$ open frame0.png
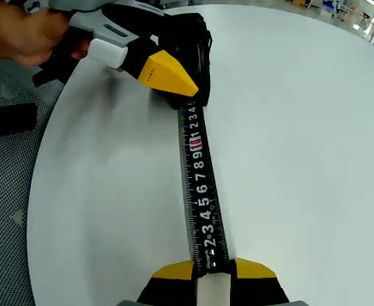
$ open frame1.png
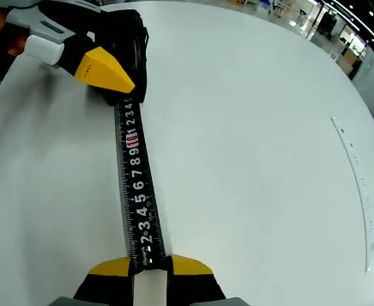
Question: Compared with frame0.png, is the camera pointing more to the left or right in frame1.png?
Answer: Right.

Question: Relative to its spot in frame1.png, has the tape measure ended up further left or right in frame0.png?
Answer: Right.

